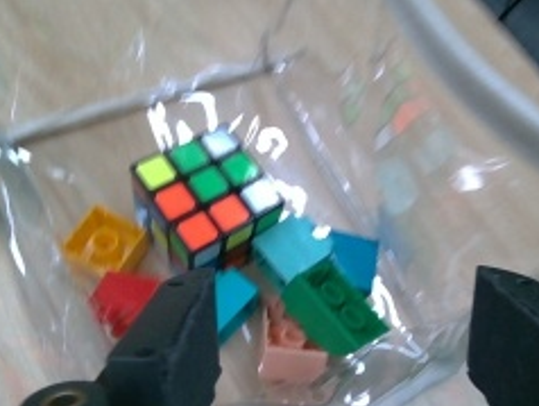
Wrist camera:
How wide is the green brick at pixel (334,307), so I know how far to open the claw?
(1) 3.3 inches
(2) 1.8 inches
(3) 1.0 inches
2

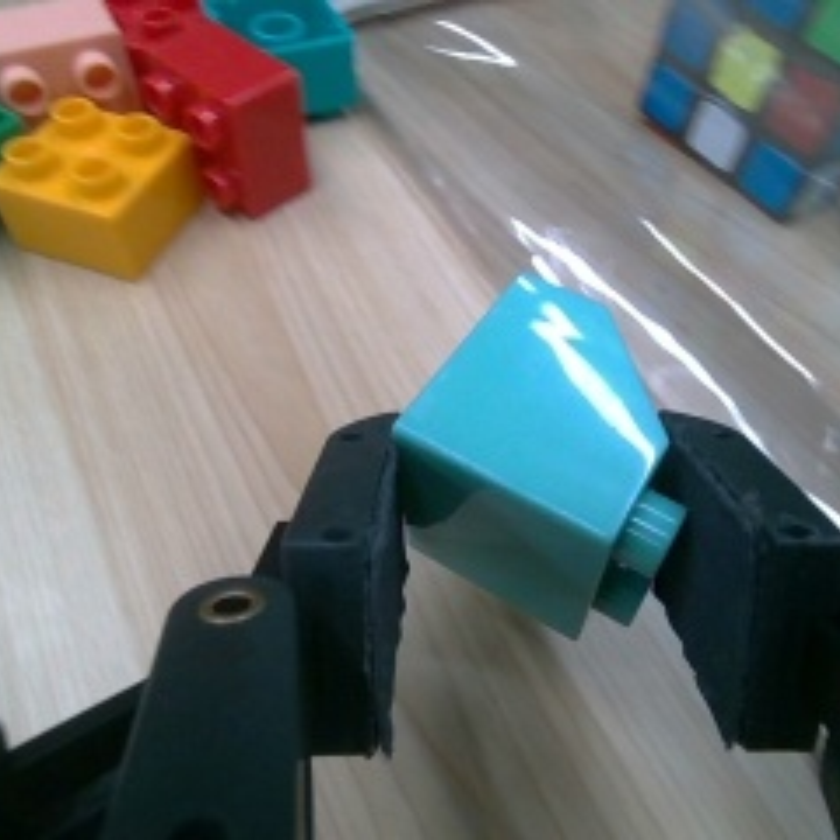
How wide is the teal block at pixel (537,463), so I know how far to open the claw?
(1) 1.1 inches
(2) 2.4 inches
1

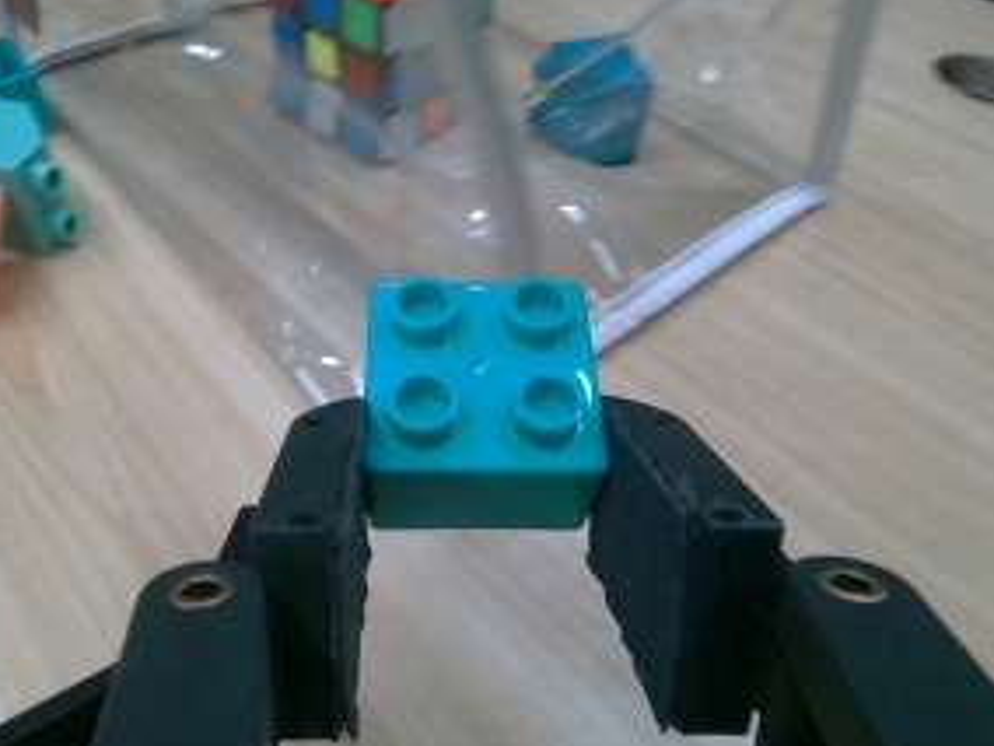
How wide is the blue brick at pixel (589,96), so I know how far to open the claw?
(1) 0.8 inches
(2) 1.6 inches
2

